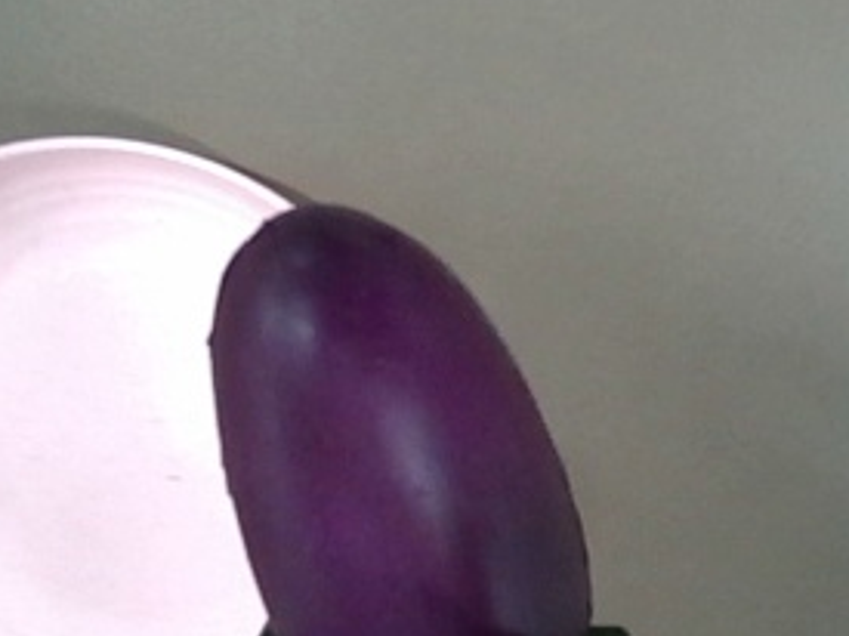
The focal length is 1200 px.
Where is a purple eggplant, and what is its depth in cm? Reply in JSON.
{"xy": [396, 473], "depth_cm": 12.3}
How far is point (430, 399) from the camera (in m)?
0.124
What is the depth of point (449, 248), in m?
0.369
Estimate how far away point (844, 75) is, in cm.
36.1
